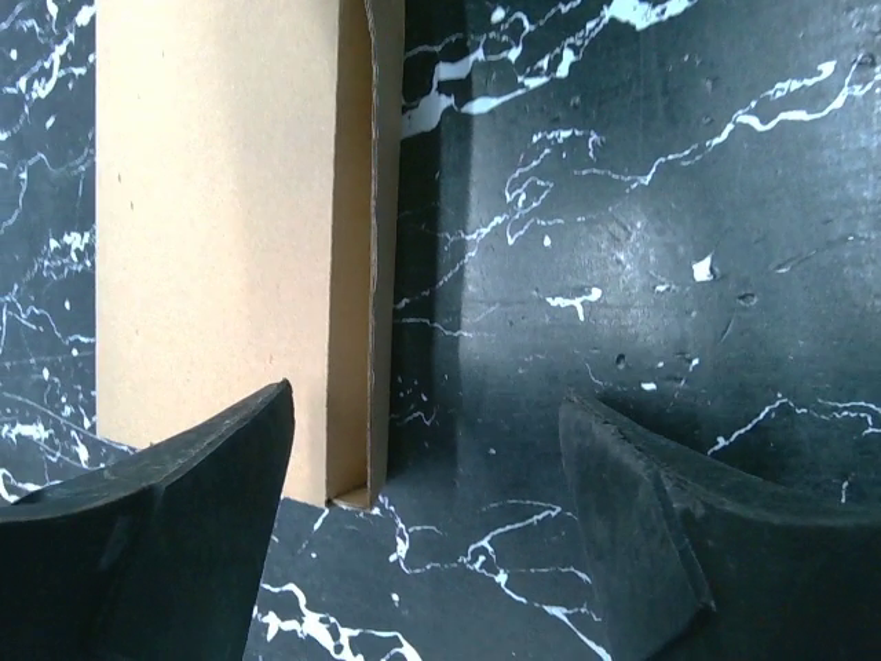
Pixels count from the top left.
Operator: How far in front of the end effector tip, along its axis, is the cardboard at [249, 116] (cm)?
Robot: 8.4 cm
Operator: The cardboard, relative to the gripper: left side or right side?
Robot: left
